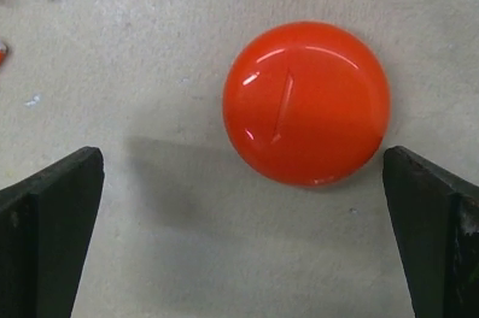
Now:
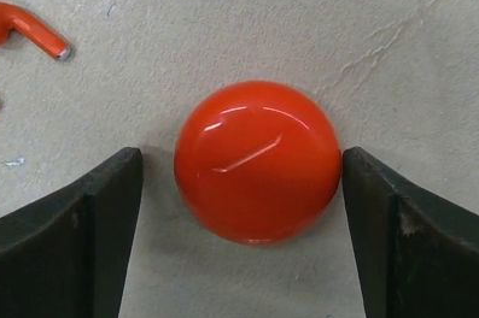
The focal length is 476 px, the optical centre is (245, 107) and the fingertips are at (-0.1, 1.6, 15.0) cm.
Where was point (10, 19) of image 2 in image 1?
out of view
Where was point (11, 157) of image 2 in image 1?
[28, 97]
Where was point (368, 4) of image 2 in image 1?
out of view
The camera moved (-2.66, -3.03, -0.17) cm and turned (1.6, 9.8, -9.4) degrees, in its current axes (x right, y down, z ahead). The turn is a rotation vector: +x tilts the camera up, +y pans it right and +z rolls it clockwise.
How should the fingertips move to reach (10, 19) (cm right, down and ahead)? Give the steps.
Same point in image 1: out of view, so can't triangulate
Depth ~ 14.2 cm
Right of the camera = (x - centre x) * depth / focal length = (10 - 245) * 14.2 / 476 = -7.0 cm
Down from the camera = (y - centre y) * depth / focal length = (19 - 107) * 14.2 / 476 = -2.6 cm
From the fingertips = (right, down, depth) - fingertips = (-7.0, -2.6, 14.2) - (-0.1, 1.6, 15.0) = (-6.9, -4.2, -0.8) cm
If I closed now, would that point be between the fingertips? no
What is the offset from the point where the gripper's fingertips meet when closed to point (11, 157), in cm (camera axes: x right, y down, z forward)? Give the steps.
Same point in image 1: (28, 97)
Lens distortion: small
Without the rotation = (28, 97) rotated by (-1.6, -9.8, 9.4) degrees = (-75, 64)
Parallax in y = 64 - 157 = -93 px
Pixels from centre = 64 - 107 = -43 px
Depth = (focal length * move down - pixels from centre * move ahead) / parallax = (476 * (-3.03) - (-43) * (-0.17)) / (-93) = (-1442.28 - 7.31) / (-93) = -1449.59 / (-93) = 15.6 cm
Right of the camera = (x - centre x) * depth / focal length = (11 - 245) * 15.6 / 476 = -7.7 cm
Down from the camera = (y - centre y) * depth / focal length = (157 - 107) * 15.6 / 476 = 1.6 cm
From the fingertips = (right, down, depth) - fingertips = (-7.7, 1.6, 15.6) - (-0.1, 1.6, 15.0) = (-7.6, 0.0, 0.6) cm
If I closed now, would that point be between the fingertips? no
